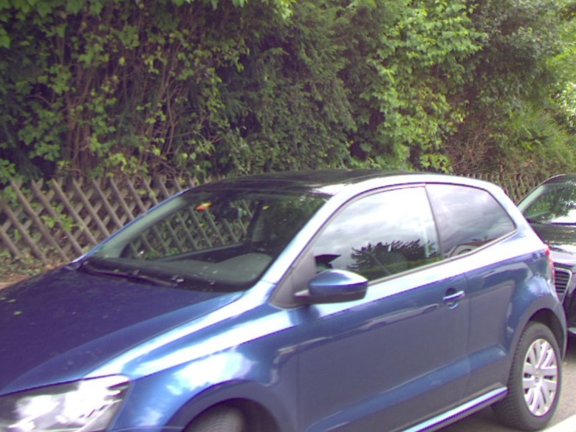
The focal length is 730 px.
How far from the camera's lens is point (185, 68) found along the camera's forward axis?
6791 mm

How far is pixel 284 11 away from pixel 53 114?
7.79ft

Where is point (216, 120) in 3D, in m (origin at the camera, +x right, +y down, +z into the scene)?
(-0.77, -0.99, 7.75)

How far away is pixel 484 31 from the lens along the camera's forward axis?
402 inches

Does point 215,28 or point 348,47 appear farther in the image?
point 348,47

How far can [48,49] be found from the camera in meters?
6.02

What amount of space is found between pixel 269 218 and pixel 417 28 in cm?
571

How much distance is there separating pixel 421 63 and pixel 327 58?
185 centimetres

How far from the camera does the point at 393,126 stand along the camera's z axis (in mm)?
9882

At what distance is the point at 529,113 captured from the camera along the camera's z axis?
13763 millimetres

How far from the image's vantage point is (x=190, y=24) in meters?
6.80

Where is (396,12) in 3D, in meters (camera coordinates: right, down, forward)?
(1.27, -2.35, 8.90)

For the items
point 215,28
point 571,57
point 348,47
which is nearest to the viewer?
point 215,28

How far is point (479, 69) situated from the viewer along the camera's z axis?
11801mm

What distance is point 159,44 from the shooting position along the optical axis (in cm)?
652

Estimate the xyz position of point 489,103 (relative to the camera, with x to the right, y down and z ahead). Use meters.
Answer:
(2.97, -1.64, 11.48)

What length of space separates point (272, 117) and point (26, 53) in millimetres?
2992

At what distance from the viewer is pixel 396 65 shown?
954 cm

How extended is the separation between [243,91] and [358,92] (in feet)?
7.59

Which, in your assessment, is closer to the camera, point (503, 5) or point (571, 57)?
point (503, 5)

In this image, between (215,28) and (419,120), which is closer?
(215,28)

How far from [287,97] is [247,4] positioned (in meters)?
1.50

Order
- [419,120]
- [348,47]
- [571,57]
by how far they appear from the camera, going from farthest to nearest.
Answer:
[571,57]
[419,120]
[348,47]
